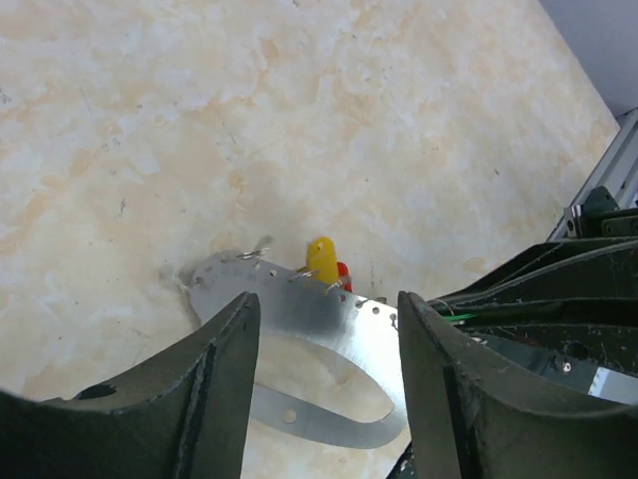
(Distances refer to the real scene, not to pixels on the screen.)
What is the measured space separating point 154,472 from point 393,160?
33.7 centimetres

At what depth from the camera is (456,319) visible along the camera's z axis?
22.4cm

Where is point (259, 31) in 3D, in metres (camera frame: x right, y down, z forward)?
(-0.044, -0.154, 0.343)

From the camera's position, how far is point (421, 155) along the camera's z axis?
39.1 cm

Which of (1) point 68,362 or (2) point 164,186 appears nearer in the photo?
(1) point 68,362

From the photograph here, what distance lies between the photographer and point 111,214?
25.4 cm

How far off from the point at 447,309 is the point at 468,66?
32.8 cm

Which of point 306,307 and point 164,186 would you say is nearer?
point 306,307

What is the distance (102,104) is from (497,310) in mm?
243

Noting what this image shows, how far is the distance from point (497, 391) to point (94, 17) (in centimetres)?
31.0

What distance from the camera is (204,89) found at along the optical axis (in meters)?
0.305

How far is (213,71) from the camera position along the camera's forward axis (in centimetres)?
31.2

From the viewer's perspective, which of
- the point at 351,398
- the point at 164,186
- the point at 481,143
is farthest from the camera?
the point at 481,143

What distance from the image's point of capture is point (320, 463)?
0.894 feet

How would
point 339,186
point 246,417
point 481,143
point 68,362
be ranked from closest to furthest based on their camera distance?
point 246,417
point 68,362
point 339,186
point 481,143

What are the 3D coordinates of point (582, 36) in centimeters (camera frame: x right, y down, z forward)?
(36.2, -27.9, 62.1)

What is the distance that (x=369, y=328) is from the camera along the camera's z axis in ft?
0.803

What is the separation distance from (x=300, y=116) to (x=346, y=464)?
238 millimetres

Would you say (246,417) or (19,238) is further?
(19,238)

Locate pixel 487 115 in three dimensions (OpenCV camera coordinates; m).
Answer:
(0.169, -0.124, 0.456)

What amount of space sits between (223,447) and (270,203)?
8.57 inches

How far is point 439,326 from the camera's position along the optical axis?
0.111 meters

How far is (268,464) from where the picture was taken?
257 mm
